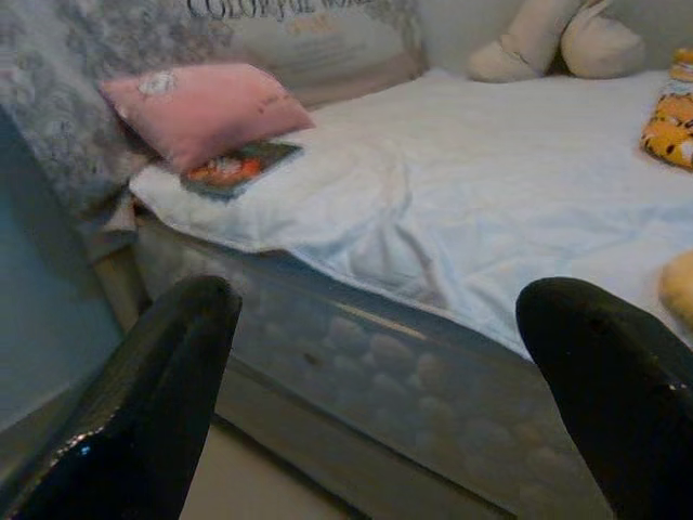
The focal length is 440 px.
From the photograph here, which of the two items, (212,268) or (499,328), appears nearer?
(499,328)

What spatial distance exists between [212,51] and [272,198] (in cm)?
55.0

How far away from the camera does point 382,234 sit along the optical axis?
0.534m

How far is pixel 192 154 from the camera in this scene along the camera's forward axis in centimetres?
80.1

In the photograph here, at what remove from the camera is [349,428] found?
0.634 metres

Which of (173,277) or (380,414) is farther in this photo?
(173,277)

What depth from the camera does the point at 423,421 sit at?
1.711 feet

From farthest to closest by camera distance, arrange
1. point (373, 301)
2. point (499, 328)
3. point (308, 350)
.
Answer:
1. point (308, 350)
2. point (373, 301)
3. point (499, 328)

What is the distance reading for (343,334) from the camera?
1.816ft

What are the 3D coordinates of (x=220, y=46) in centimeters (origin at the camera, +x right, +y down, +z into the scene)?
(-29.8, -49.6, 101.6)

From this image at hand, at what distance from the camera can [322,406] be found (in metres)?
0.656

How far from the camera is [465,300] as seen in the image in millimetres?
443

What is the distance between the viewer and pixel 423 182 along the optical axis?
0.642m

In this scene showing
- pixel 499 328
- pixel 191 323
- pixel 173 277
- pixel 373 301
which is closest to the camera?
pixel 191 323

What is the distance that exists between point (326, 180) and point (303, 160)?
0.414ft

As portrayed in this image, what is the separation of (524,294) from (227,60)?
1.098 m

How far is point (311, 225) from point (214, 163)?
12.83 inches

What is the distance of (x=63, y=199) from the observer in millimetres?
795

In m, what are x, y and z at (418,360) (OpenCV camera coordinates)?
(0.079, 0.113, 0.489)

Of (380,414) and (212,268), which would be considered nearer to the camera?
(380,414)

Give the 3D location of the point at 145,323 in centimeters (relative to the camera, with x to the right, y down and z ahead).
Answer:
(-3.4, 1.1, 7.4)

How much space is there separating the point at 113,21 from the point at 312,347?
76.3 cm

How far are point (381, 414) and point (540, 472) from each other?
19.7cm
